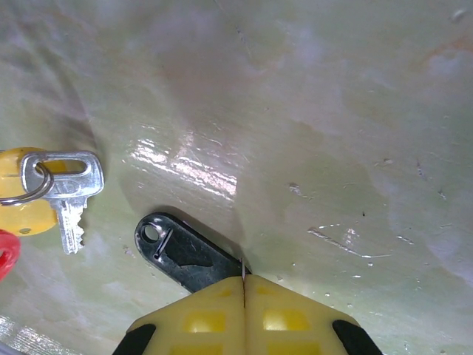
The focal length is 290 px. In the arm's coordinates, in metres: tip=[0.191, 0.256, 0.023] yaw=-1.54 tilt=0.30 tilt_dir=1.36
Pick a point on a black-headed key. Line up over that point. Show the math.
Black-headed key: pixel (178, 248)
Where the gripper would land: (253, 267)
Offset right in the picture: about -0.026 m
Offset up in the picture: about 0.007 m
Picture right, in the arm's axes = (cos(yaw), sin(yaw)) = (cos(-1.54), sin(-1.54)) = (0.031, -1.000)
Picture up, in the arm's axes = (-sin(yaw), cos(yaw)) = (1.000, 0.031)
Move = offset right * picture right + offset up * picture up = -0.026 * (0.031, -1.000) + 0.007 * (1.000, 0.031) = (0.006, 0.026) m
Target = tip + move = (0.191, 0.256) + (0.006, 0.026) = (0.197, 0.282) m
Distance to move = sqrt(0.006^2 + 0.026^2) = 0.027 m
Already lined up (within 0.02 m)? 0.027 >= 0.02, so no
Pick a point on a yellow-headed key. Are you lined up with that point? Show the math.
Yellow-headed key: pixel (62, 181)
Where the gripper would land: (253, 267)
Offset right in the picture: about -0.064 m
Offset up in the picture: about 0.033 m
Picture right, in the arm's axes = (cos(yaw), sin(yaw)) = (cos(-1.54), sin(-1.54)) = (0.031, -1.000)
Picture up, in the arm's axes = (-sin(yaw), cos(yaw)) = (1.000, 0.031)
Move = offset right * picture right + offset up * picture up = -0.064 * (0.031, -1.000) + 0.033 * (1.000, 0.031) = (0.031, 0.065) m
Target = tip + move = (0.191, 0.256) + (0.031, 0.065) = (0.222, 0.321) m
Distance to move = sqrt(0.031^2 + 0.065^2) = 0.072 m
Lined up (within 0.02 m)? 0.072 >= 0.02, so no
